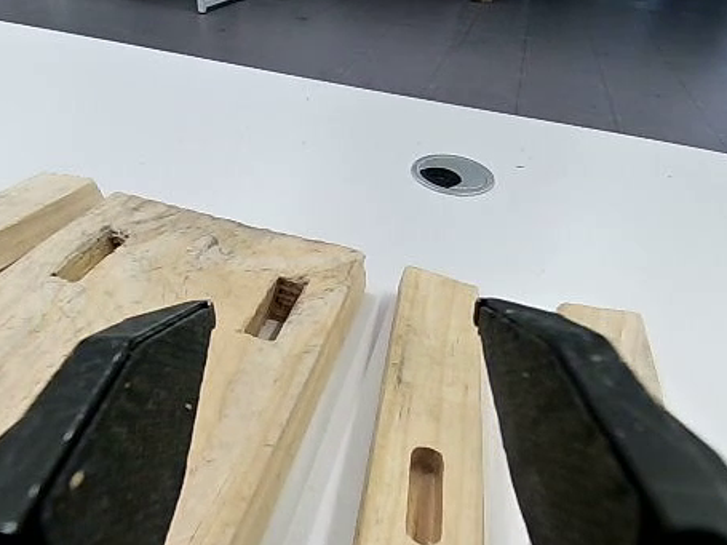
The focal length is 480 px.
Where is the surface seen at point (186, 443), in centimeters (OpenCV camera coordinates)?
(-3.2, 3.1, 8.6)

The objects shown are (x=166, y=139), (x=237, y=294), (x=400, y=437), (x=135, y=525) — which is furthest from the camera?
(x=166, y=139)

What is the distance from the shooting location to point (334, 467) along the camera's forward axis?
0.563 feet

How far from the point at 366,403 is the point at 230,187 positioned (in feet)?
0.61

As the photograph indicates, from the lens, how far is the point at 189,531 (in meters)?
0.13

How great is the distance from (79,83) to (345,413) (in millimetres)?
400

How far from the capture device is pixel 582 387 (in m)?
0.06

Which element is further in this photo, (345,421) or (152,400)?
(345,421)

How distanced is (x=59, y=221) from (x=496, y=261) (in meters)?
0.23

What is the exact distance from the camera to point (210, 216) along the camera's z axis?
24.2 cm

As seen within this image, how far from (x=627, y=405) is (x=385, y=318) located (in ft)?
0.57

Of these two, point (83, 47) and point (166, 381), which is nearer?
point (166, 381)

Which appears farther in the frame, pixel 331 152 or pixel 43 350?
pixel 331 152

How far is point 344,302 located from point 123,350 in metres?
0.14

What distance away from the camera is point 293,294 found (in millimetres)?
211

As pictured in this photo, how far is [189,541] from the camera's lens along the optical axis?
125 mm

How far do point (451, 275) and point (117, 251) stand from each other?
167 millimetres

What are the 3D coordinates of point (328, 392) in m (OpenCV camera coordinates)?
(-0.014, 0.049, 0.196)

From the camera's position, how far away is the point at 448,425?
6.52 inches

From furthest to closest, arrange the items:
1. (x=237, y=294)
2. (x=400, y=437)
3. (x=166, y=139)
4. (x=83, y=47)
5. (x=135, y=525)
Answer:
(x=83, y=47) > (x=166, y=139) > (x=237, y=294) > (x=400, y=437) > (x=135, y=525)

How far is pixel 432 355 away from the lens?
0.19 metres

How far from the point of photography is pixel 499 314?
0.09m

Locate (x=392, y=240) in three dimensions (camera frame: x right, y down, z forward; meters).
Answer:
(0.017, -0.019, 0.288)
